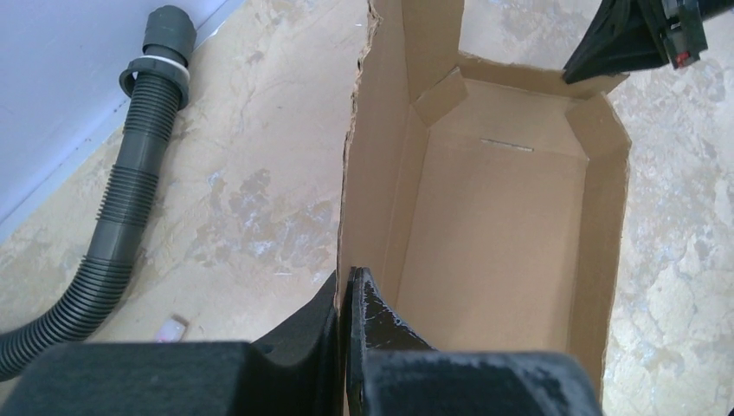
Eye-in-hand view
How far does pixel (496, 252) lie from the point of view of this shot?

388 mm

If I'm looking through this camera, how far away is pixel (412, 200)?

398 mm

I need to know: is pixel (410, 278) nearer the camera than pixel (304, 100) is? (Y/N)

Y

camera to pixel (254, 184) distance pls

425 mm

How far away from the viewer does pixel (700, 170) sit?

405 mm

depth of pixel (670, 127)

418 mm

